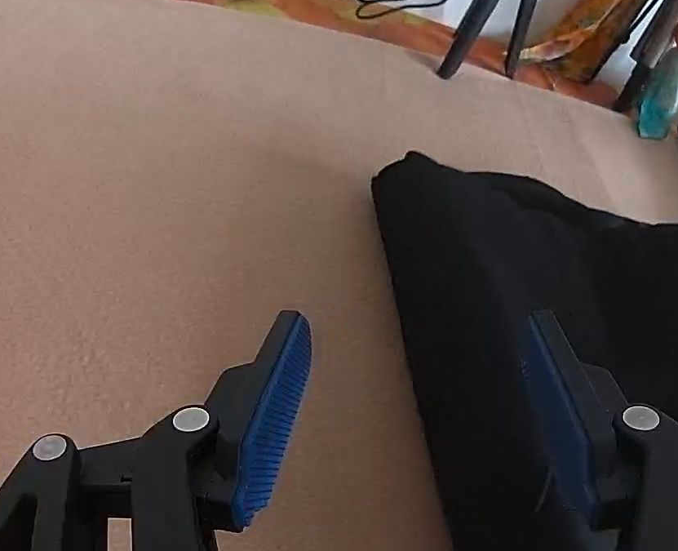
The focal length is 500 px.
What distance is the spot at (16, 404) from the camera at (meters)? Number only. 0.164
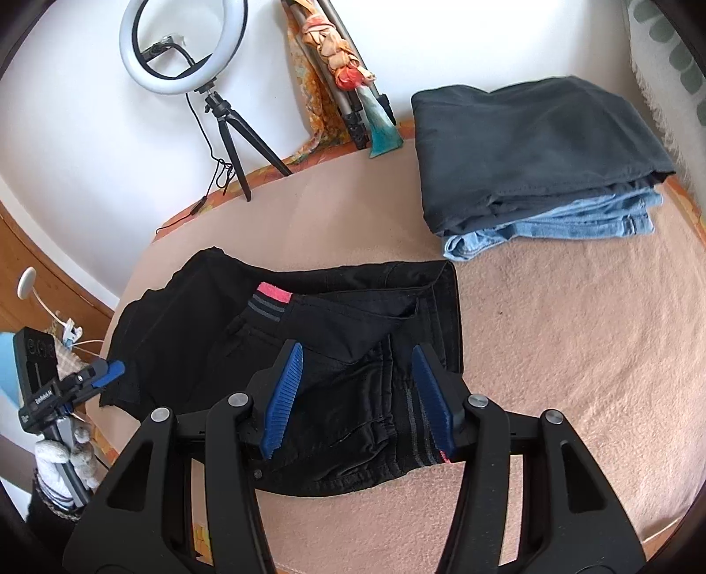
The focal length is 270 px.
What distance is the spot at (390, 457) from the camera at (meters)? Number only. 0.146
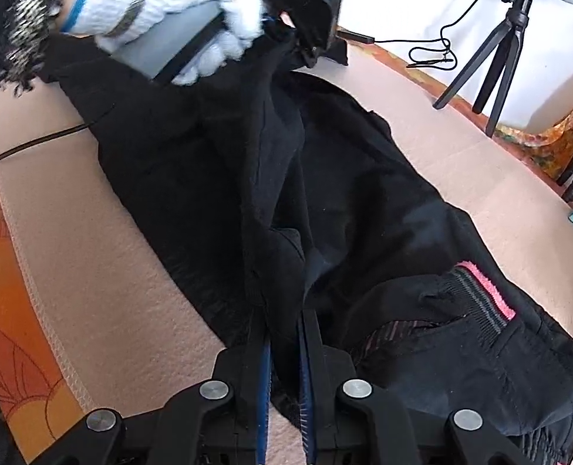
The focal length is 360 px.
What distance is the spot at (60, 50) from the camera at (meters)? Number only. 0.321
